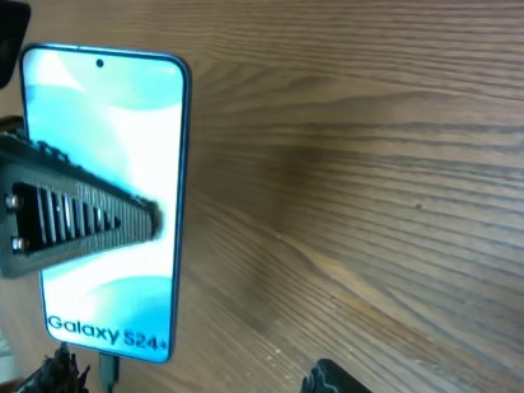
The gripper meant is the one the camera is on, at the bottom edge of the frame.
The horizontal offset in the image from the tool tip to the phone at 107,96 is 1.7 inches left.
Seen from the camera, the phone at 107,96 lies at a depth of 7.0 inches.
In image space, the end effector points at the phone at 107,96 after moving up.
